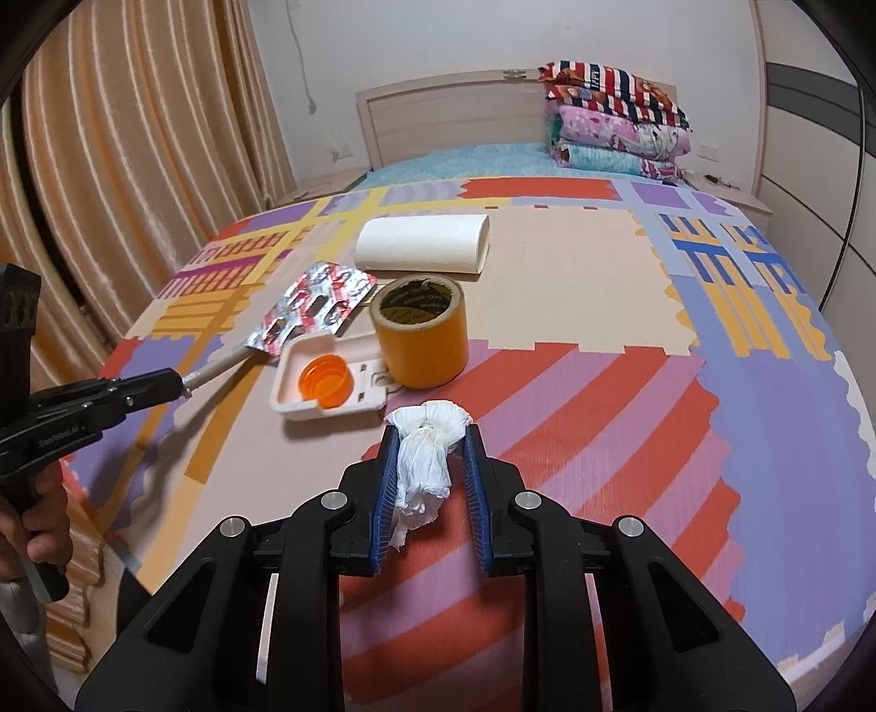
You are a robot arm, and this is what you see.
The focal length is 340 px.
If a robot cleared objects in order of distance from the camera, nearest first, would the paper roll located at (411,243) be cleared before the white tissue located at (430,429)? -> No
Using a camera frame where z increases straight out from the lens, is the z value of the tape roll located at (411,339) larger than that of the paper roll located at (411,243)? -> No
